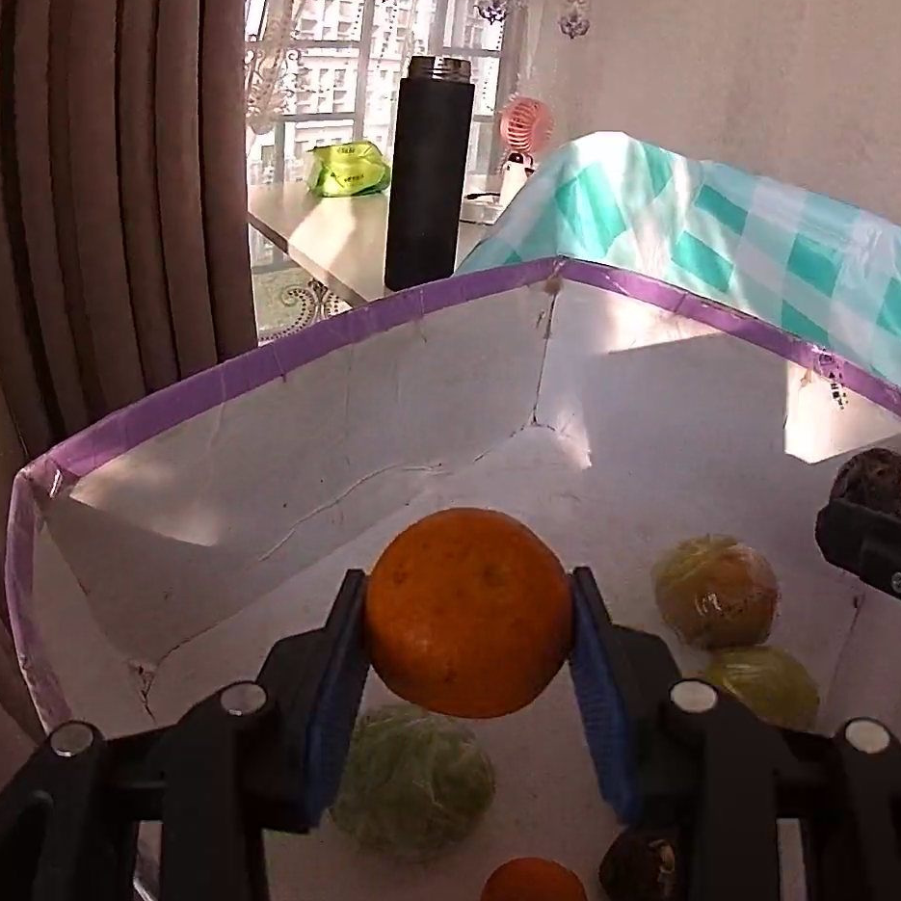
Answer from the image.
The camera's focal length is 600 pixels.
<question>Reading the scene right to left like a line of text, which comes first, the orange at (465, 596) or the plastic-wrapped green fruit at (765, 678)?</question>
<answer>the plastic-wrapped green fruit</answer>
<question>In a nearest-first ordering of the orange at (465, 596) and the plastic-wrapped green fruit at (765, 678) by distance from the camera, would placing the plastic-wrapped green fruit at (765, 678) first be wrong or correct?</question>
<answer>wrong</answer>
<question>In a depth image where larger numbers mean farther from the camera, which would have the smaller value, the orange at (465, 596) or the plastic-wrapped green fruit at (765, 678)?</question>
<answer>the orange</answer>
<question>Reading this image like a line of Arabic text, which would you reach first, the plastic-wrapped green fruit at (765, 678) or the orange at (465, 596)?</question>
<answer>the plastic-wrapped green fruit</answer>
